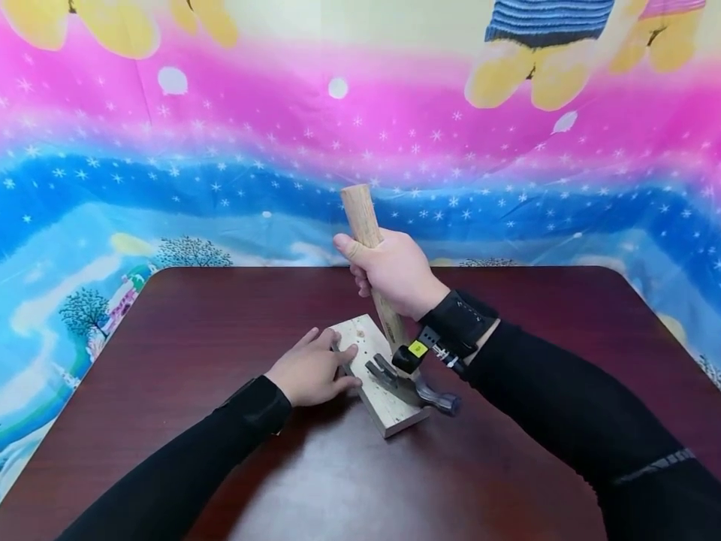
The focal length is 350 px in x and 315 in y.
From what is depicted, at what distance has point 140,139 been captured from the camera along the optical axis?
1.789 feet

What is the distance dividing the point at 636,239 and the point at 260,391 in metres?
0.794

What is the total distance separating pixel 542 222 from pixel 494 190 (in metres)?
0.127

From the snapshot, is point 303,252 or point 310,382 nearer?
point 310,382

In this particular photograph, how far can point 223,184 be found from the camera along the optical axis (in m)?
0.637

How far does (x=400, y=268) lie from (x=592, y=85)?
44.7cm

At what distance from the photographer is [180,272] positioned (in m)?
0.778

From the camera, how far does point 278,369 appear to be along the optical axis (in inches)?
17.81

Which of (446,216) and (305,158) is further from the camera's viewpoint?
(446,216)

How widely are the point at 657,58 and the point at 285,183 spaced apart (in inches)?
23.08

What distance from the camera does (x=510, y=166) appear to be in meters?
0.608

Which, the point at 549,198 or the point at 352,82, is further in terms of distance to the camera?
the point at 549,198

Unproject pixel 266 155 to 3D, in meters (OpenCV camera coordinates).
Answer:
(-0.156, -0.212, 0.592)

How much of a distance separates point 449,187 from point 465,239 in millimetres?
130

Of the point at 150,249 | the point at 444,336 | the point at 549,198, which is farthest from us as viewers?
the point at 150,249

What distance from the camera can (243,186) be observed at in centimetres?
65.2

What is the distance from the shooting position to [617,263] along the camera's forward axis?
78.3 centimetres

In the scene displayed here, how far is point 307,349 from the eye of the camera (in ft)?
1.619

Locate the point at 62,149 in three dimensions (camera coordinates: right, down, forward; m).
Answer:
(-0.472, -0.212, 0.573)

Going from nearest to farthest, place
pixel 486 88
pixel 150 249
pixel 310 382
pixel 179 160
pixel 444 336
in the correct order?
pixel 444 336 → pixel 310 382 → pixel 486 88 → pixel 179 160 → pixel 150 249

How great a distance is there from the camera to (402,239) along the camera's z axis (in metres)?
0.388

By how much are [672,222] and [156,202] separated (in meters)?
0.945

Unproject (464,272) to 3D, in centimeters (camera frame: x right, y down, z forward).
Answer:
(23.2, 0.4, 78.1)
